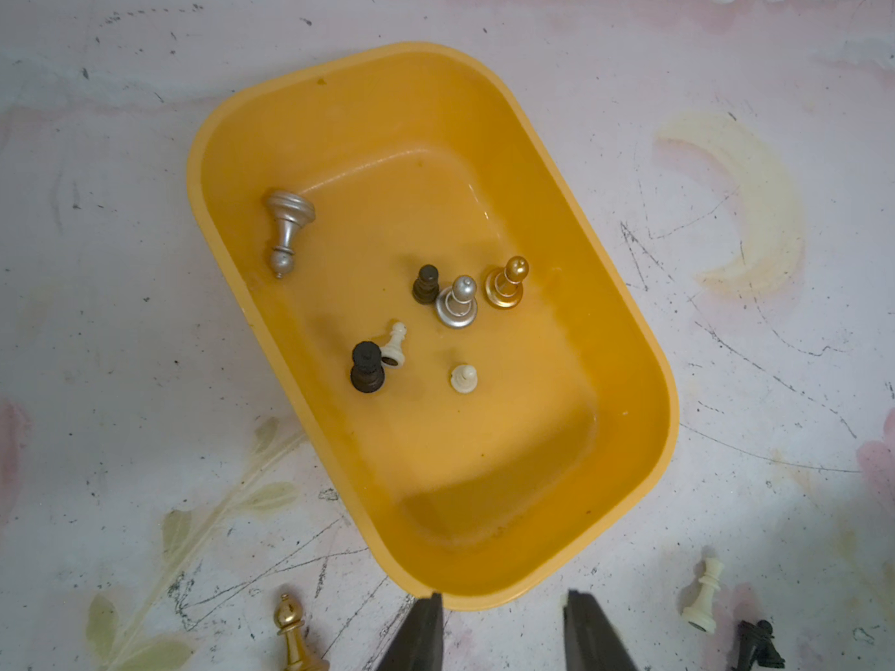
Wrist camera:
Of the right or left border of the picture, which does the gold bishop sit nearer to?

left

If the robot shifts sideways to the camera's right, does it go away from or toward the gold bishop?

away from

